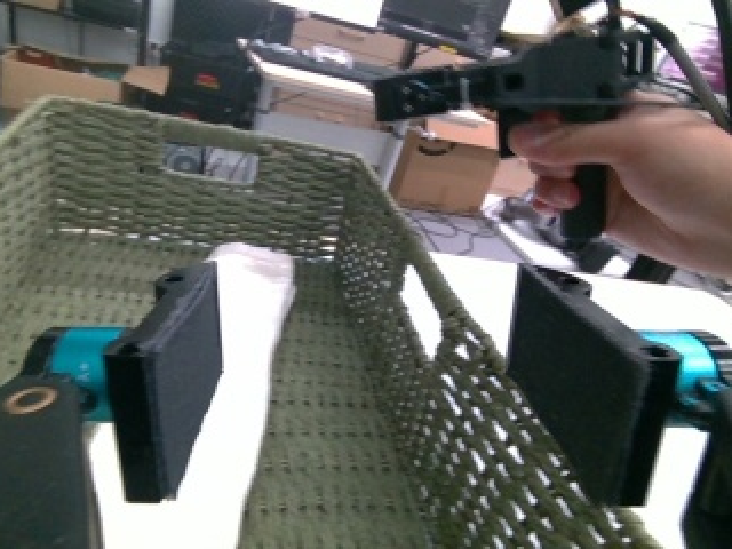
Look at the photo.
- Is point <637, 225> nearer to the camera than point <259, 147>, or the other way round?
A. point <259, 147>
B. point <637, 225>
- B.
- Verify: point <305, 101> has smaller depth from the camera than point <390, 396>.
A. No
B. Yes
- A.
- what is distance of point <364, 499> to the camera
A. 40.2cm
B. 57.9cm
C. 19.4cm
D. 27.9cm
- D.
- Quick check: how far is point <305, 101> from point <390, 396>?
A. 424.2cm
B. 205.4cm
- B.
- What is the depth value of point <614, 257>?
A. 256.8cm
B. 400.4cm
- A.
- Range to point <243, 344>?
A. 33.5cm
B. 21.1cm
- A.
